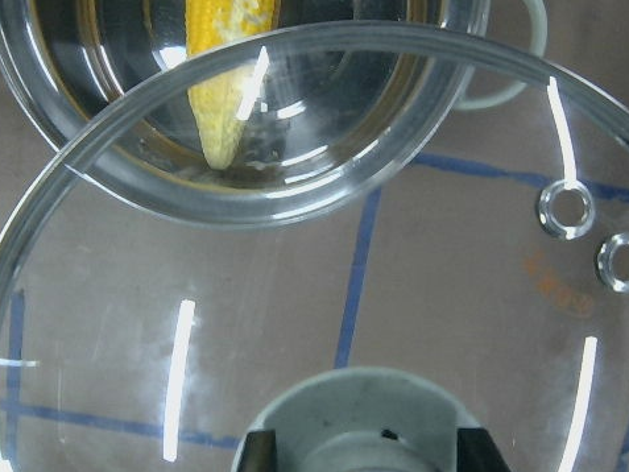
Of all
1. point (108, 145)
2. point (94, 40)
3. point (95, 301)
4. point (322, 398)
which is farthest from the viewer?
point (95, 301)

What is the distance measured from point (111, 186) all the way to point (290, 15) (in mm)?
160

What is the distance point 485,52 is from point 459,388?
0.34m

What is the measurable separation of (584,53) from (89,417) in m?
0.42

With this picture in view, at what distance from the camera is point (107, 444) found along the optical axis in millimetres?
415

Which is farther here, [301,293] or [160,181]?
[301,293]

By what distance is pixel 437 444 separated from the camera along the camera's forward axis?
151 mm

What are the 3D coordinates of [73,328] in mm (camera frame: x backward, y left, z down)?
(-393, 154, 59)

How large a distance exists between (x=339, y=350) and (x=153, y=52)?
245 mm

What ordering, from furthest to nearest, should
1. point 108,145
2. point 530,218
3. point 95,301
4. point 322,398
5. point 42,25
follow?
1. point 530,218
2. point 95,301
3. point 42,25
4. point 108,145
5. point 322,398

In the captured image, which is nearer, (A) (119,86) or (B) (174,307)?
(A) (119,86)

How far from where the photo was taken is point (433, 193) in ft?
1.44

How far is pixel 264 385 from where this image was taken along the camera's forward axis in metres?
0.47

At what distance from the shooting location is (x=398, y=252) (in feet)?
1.46

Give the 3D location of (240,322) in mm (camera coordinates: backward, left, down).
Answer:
(-456, 55, 64)

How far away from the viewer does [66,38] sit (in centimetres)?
32.6

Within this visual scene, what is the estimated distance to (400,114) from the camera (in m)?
0.31

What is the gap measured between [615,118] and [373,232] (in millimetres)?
269

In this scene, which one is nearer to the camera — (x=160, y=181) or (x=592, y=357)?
(x=160, y=181)

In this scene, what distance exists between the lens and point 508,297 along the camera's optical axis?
17.79 inches

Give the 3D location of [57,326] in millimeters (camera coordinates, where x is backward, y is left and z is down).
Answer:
(-387, 162, 57)

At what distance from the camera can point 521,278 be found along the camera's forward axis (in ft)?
1.48

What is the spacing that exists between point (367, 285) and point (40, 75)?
255 millimetres
